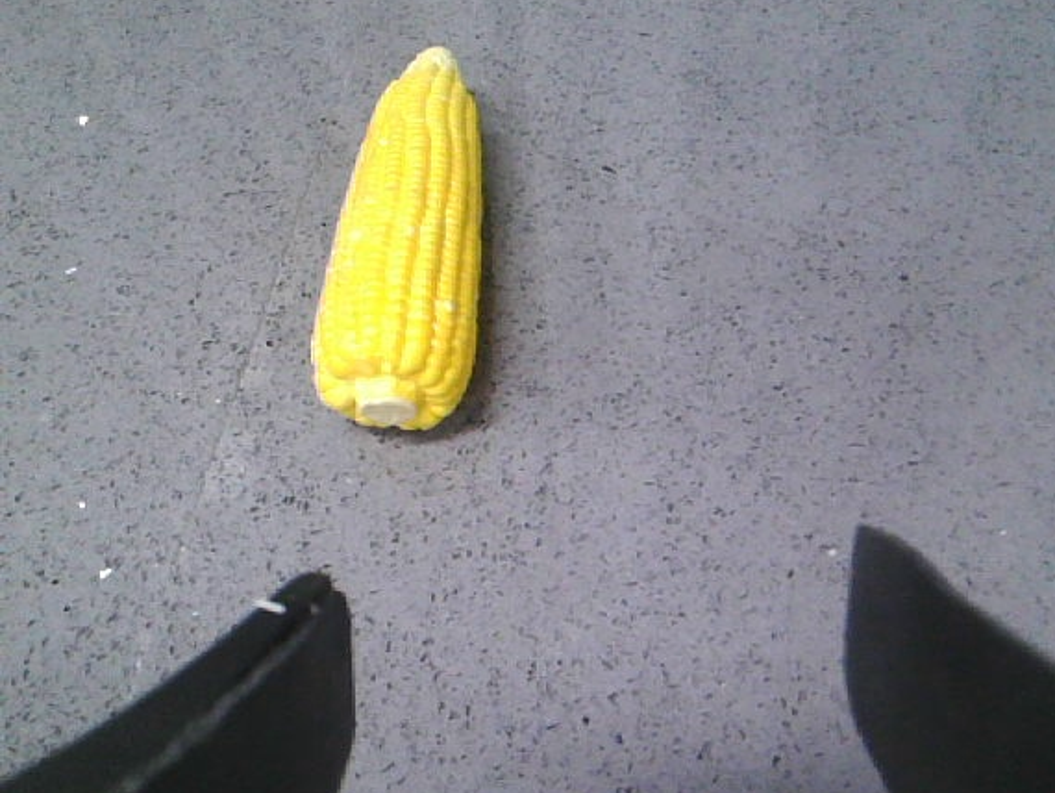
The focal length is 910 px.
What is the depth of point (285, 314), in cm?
33.8
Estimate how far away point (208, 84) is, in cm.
41.7
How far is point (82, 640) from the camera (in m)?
0.27
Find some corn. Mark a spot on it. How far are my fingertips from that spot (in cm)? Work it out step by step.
Where the fingertips would meet: pixel (609, 632), depth ≈ 11.7 cm
Corn: pixel (397, 312), depth ≈ 28.1 cm
Forward = object depth − fingertip depth = 28.1 − 11.7 = 16.4 cm
Right of the fingertips ≈ -6.1 cm
Down from the fingertips ≈ -5.4 cm
Straight-line distance = √(forward² + right² + down²) = √(16.4² + (-6.1)² + (-5.4)²) = 18.3 cm
